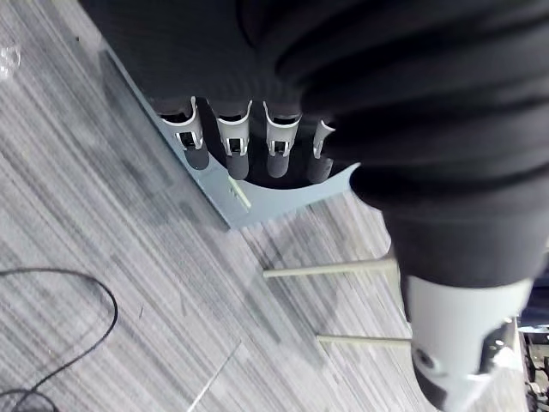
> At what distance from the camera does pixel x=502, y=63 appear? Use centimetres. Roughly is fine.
It's about 4cm away.
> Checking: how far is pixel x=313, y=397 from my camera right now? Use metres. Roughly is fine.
It's roughly 0.88m from the lens.
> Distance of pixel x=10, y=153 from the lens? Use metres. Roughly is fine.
0.46m from the camera.
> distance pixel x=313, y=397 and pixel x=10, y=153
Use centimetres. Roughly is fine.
Looks like 103cm.
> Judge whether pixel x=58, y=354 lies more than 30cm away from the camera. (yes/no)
yes
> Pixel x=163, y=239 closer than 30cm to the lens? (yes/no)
no
